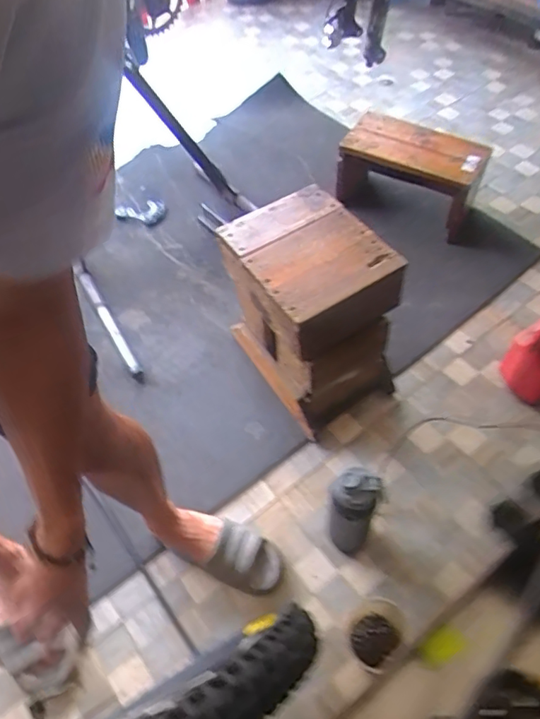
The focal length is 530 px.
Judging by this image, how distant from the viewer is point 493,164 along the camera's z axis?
5.790 feet

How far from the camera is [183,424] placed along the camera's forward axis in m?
1.322

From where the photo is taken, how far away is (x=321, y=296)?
0.958m

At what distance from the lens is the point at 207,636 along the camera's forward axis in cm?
103.4

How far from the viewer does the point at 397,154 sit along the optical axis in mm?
1521

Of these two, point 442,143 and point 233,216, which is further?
point 233,216

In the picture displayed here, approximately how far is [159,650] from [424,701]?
95.4 centimetres

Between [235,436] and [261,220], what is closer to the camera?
[261,220]

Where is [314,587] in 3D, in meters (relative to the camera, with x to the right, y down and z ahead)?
(0.090, 0.467, 1.075)

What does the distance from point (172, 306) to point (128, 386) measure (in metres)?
0.307

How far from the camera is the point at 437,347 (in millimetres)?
1444

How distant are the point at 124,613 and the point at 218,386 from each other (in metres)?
0.568

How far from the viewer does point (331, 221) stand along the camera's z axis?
3.567 feet

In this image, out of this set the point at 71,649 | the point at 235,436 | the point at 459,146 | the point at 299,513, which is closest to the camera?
the point at 71,649

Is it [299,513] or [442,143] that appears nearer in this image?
[299,513]

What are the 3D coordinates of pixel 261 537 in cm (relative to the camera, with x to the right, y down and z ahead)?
(-1.7, 37.8, 111.9)

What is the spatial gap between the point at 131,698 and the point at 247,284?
2.705ft

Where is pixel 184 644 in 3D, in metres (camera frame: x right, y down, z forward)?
(-0.167, 0.560, 1.033)

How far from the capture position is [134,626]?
1.069 m

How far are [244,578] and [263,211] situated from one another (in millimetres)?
761

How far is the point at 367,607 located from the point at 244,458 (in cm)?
42.5

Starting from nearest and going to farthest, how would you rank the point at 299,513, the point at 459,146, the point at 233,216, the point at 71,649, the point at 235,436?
the point at 71,649
the point at 299,513
the point at 235,436
the point at 459,146
the point at 233,216

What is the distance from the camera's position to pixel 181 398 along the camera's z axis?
54.03 inches
